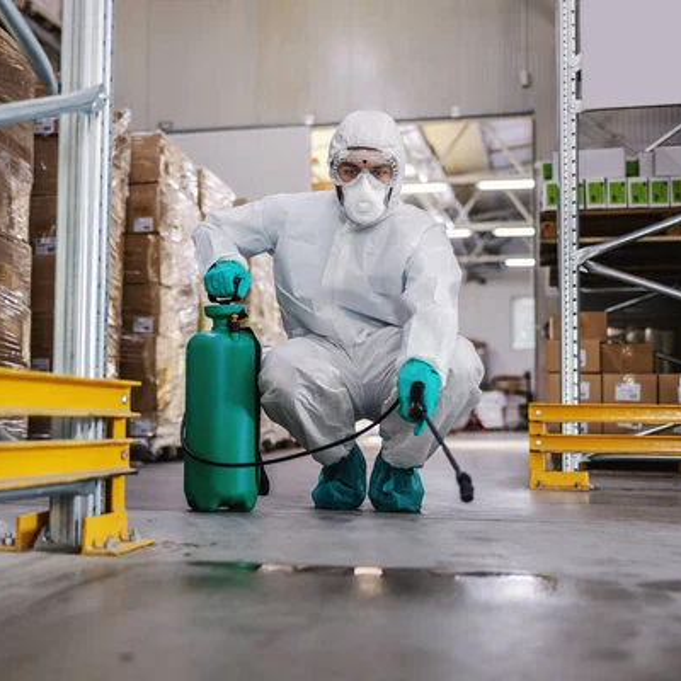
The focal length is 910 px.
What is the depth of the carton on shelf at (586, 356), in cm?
618.0
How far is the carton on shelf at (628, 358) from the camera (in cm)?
617.6
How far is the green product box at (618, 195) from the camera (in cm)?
571.9
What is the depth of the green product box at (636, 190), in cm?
571.1
